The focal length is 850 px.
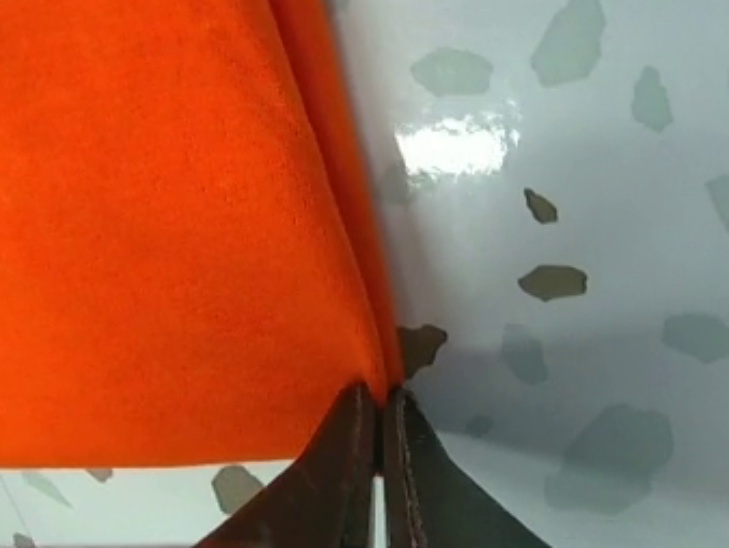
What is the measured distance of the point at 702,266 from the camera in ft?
0.391

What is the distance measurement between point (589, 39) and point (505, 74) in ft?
0.041

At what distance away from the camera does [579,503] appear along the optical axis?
0.146 metres

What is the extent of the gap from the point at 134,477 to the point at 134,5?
0.109m

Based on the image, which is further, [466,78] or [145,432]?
[145,432]

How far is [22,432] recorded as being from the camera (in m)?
0.177

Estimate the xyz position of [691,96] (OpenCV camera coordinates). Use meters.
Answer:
(0.043, -0.023, 0.110)

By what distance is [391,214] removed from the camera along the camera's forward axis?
135mm

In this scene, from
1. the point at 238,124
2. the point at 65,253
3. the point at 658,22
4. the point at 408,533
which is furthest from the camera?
the point at 65,253

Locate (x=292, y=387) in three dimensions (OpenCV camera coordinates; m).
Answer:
(-0.013, 0.020, 0.150)

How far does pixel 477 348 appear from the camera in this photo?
140 millimetres

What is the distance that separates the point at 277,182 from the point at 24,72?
4.5 centimetres

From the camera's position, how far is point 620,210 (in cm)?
12.0

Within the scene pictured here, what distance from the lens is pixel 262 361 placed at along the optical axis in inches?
5.84

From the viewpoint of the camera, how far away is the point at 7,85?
13.9 centimetres

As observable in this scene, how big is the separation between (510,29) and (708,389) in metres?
0.061

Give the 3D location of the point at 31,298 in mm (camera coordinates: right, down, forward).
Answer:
(-62, 5, 159)

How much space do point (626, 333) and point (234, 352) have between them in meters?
0.066

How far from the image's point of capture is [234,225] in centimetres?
13.7

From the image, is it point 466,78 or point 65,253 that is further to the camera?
point 65,253

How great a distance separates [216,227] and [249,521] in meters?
0.061

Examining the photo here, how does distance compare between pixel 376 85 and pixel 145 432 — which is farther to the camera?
pixel 145 432

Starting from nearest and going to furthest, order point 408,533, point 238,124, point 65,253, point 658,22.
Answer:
point 408,533 → point 658,22 → point 238,124 → point 65,253
